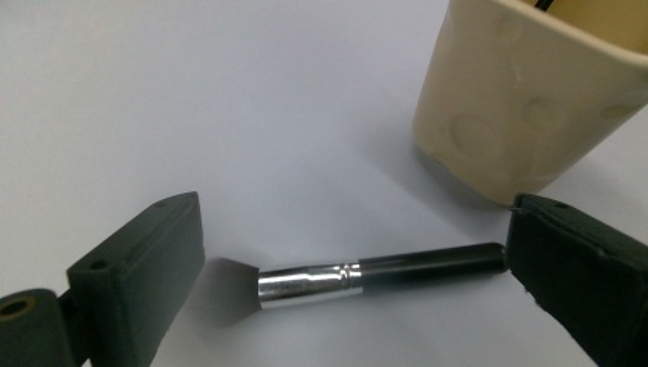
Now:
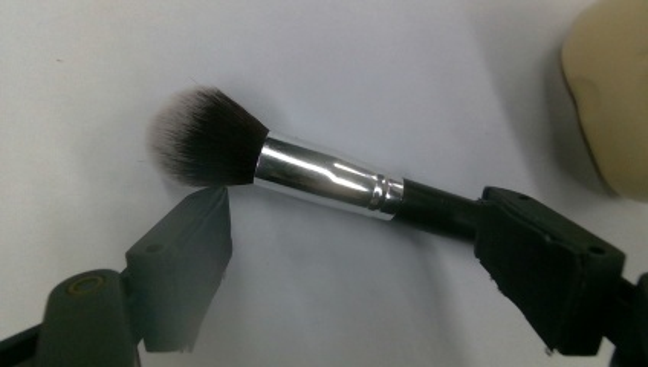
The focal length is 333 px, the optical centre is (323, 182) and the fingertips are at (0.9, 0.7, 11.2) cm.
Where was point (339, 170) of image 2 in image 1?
[313, 271]
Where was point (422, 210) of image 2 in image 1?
[380, 274]
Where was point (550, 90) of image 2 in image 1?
[427, 165]
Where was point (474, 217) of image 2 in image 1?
[427, 261]
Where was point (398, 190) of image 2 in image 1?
[356, 269]
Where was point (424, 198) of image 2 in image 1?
[377, 265]
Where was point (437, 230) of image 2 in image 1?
[401, 284]
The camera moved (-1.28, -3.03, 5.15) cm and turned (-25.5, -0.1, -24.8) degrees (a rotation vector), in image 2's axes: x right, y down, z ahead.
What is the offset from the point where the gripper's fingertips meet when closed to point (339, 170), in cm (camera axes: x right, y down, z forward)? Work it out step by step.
In image 1: (313, 271)
Lens distortion: small
With the camera's turn undone = (313, 271) rotated by (25.5, 0.1, 24.8) degrees = (310, 112)
Shift in y = 112 - 170 = -58 px
Pixels from centre = 112 - 182 = -70 px
Depth = (focal length * move down - pixels from centre * move ahead) / shift = (333 * (-3.03) - (-70) * 5.15) / (-58) = (-1008.99 - (-360.5)) / (-58) = -648.49 / (-58) = 11.2 cm
Right of the camera = (x - centre x) * depth / focal length = (339 - 323) * 11.2 / 333 = 0.5 cm
Down from the camera = (y - centre y) * depth / focal length = (170 - 182) * 11.2 / 333 = -0.4 cm
Offset = (right, down, depth) - fingertips = (0.5, -0.4, 11.2) - (0.9, 0.7, 11.2) = (-0.4, -1.1, 0.0) cm
Would closing now pinch that exact spot? maybe
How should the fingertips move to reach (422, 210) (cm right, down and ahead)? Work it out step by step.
In image 1: (380, 274)
Lens distortion: small
With the camera's turn undone = (380, 274) rotated by (25.5, 0.1, 24.8) degrees = (368, 143)
Shift in y = 143 - 210 = -67 px
Pixels from centre = 143 - 182 = -39 px
Depth = (focal length * move down - pixels from centre * move ahead) / shift = (333 * (-3.03) - (-39) * 5.15) / (-67) = (-1008.99 - (-200.85)) / (-67) = -808.14 / (-67) = 12.1 cm
Right of the camera = (x - centre x) * depth / focal length = (422 - 323) * 12.1 / 333 = 3.6 cm
Down from the camera = (y - centre y) * depth / focal length = (210 - 182) * 12.1 / 333 = 1.0 cm
Offset = (right, down, depth) - fingertips = (3.6, 1.0, 12.1) - (0.9, 0.7, 11.2) = (2.7, 0.3, 0.9) cm
Would closing now pinch that exact spot? maybe
